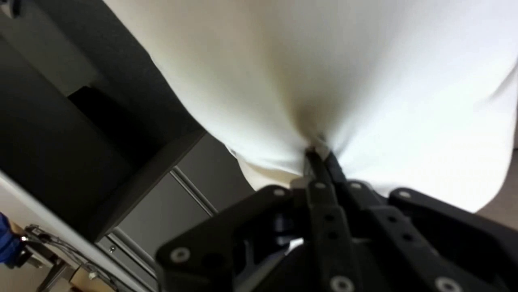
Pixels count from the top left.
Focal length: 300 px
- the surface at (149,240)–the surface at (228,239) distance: 107.4 cm
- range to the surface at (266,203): 11.2 cm
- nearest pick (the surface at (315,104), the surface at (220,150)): the surface at (315,104)
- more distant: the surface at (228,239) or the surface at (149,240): the surface at (149,240)
